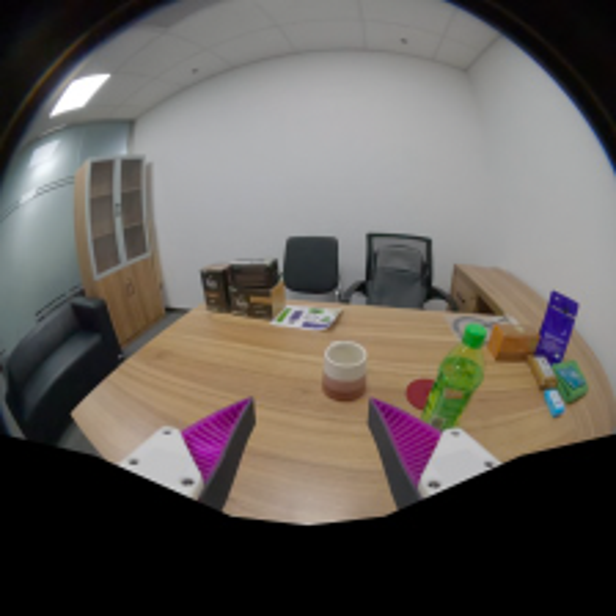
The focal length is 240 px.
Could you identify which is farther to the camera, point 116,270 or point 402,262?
point 116,270

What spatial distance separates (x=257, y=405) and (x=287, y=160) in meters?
1.69

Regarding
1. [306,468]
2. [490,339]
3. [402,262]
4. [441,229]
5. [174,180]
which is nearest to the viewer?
[306,468]

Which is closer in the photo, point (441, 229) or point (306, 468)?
point (306, 468)

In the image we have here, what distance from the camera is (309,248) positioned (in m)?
1.58

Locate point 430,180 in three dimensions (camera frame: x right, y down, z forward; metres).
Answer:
(0.850, -0.890, 1.359)

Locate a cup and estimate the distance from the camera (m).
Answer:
(345, 369), 0.380 m

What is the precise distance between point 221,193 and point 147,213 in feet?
3.17

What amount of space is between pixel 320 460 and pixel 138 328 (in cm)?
238.2

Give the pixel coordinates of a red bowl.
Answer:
[427,394]

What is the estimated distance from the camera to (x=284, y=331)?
64.4cm

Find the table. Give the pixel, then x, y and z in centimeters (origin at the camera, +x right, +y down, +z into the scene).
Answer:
[221,372], at (-19.2, 14.4, 48.6)

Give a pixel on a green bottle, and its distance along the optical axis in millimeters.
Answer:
(457,378), 229 millimeters

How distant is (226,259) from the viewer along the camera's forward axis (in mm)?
1971

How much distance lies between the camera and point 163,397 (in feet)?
1.31

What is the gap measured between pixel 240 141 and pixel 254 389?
1.88m

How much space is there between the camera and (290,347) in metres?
0.57

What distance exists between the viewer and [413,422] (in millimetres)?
104

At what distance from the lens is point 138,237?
1.89m

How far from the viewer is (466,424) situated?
31.3 cm

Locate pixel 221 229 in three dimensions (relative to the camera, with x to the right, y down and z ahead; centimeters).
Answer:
(-74.6, -65.2, 186.7)
